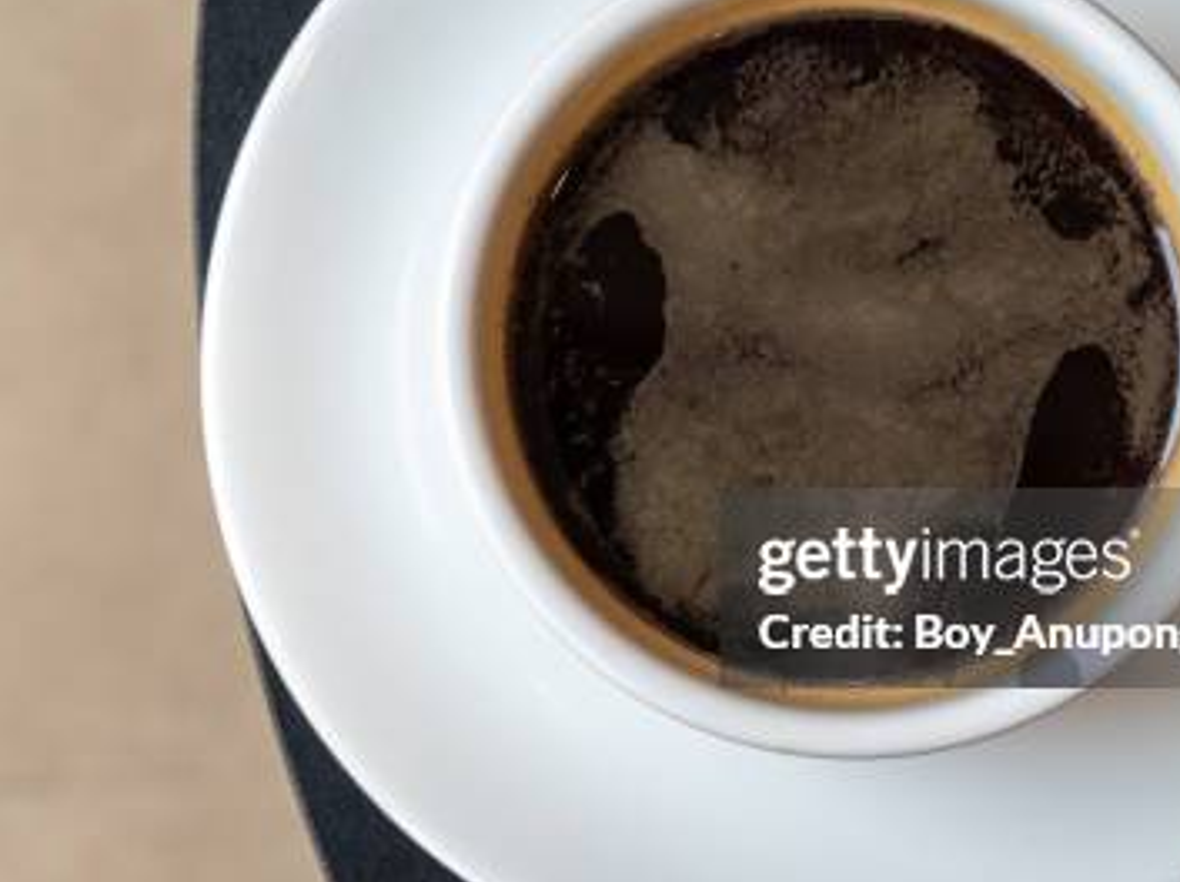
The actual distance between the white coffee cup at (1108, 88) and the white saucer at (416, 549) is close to 3.8 inches.
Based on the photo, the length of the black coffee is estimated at 3.1 inches.
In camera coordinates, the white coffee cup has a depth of 14.0 inches.
